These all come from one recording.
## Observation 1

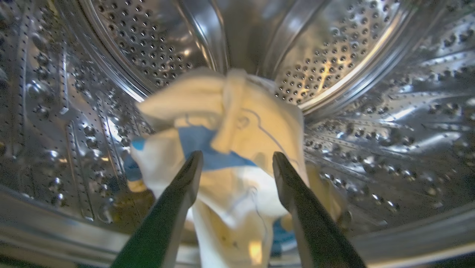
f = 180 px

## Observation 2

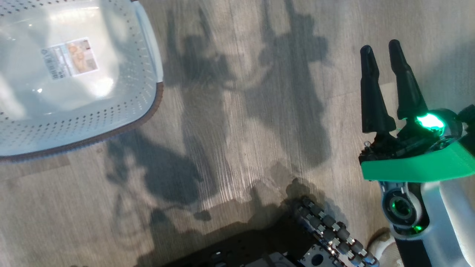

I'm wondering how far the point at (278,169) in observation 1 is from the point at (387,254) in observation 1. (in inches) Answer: approx. 3.9 inches
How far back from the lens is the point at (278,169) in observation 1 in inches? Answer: approx. 3.6 inches
